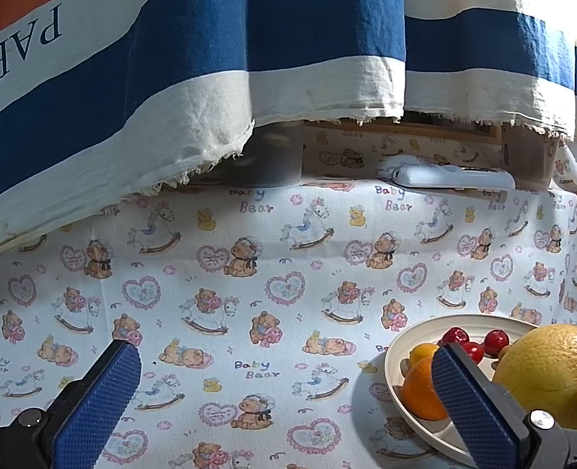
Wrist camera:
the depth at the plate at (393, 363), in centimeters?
24.7

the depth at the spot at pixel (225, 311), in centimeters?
30.6

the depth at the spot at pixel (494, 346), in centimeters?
26.7

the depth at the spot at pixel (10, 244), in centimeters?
19.7

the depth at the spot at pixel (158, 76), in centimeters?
16.4

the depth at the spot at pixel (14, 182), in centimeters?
19.4

